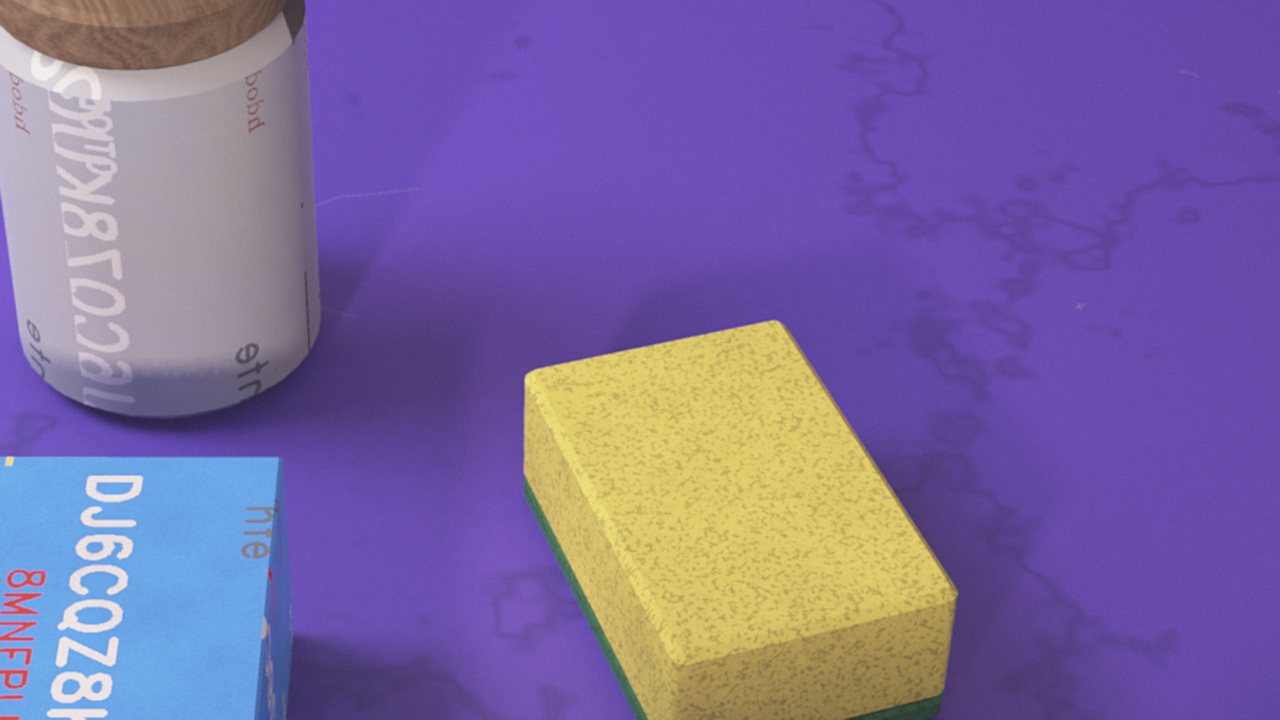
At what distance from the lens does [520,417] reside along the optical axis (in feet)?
2.355

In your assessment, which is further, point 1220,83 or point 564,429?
point 1220,83

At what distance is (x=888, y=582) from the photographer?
24.32 inches

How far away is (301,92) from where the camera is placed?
68.0 cm

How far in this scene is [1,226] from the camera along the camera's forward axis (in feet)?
2.536

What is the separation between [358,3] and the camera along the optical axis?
2.847 ft

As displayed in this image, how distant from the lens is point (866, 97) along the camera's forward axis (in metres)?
0.837

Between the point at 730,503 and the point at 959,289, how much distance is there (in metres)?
0.154

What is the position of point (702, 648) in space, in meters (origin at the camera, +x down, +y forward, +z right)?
(0.061, 0.600, 0.013)

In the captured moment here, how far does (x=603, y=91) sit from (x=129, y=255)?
203mm

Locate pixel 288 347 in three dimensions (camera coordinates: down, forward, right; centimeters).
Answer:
(-0.3, 71.4, -8.9)

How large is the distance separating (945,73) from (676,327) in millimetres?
151

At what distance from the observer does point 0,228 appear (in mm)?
772

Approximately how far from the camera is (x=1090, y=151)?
81.9 centimetres

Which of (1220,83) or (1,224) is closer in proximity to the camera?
(1,224)

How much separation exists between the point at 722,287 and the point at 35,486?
0.221m

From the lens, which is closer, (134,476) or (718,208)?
(134,476)
